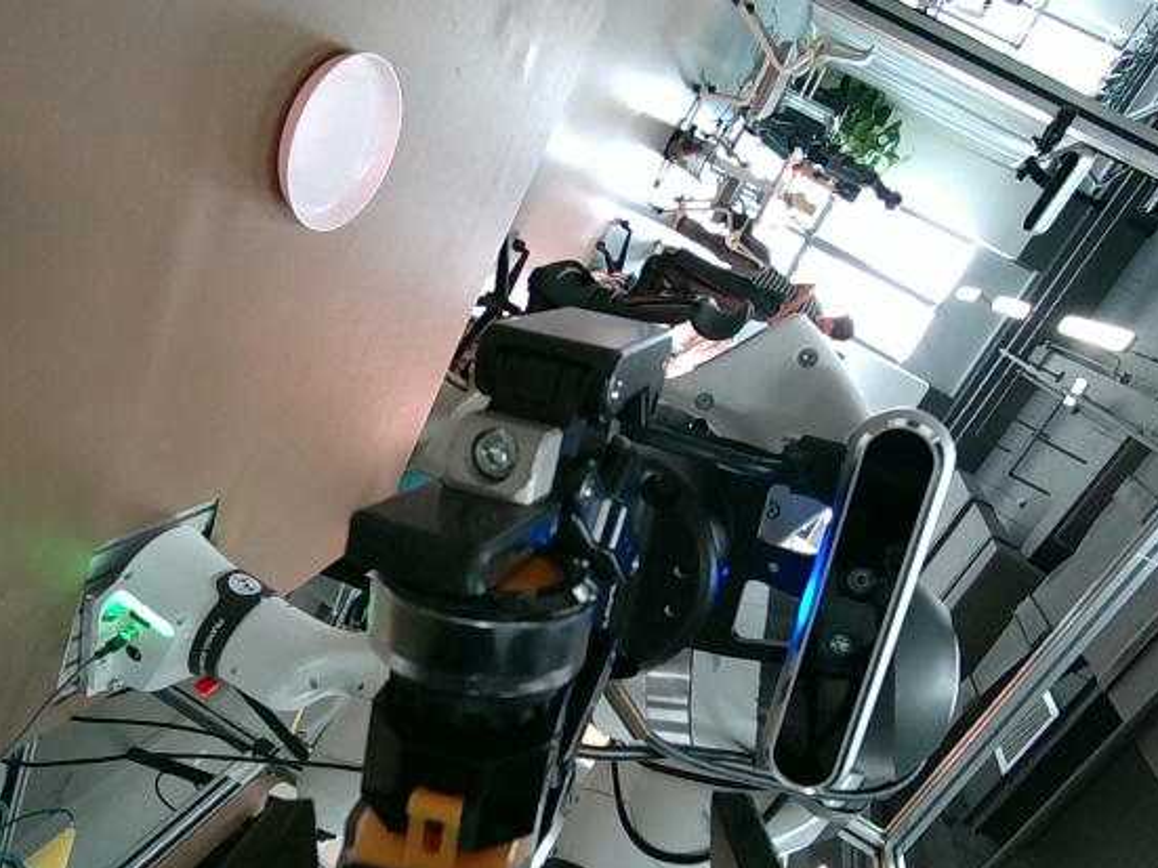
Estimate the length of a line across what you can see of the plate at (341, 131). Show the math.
Actual size: about 18.4 cm
Edge pixels: (309, 227), (367, 54)
Size in pixels = sqrt((367 - 309)^2 + (227 - 54)^2) = 182 px
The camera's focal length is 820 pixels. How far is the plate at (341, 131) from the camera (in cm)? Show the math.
Distance = focal length * actual size / size in pixels = 820 * 18.4 / 182 = 82.9 cm
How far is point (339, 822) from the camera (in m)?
0.796
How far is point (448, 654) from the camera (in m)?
0.120
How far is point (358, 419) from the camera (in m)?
1.298
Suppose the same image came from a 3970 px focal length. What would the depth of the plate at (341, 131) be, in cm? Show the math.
Distance = focal length * actual size / size in pixels = 3970 * 18.4 / 182 = 401.4 cm
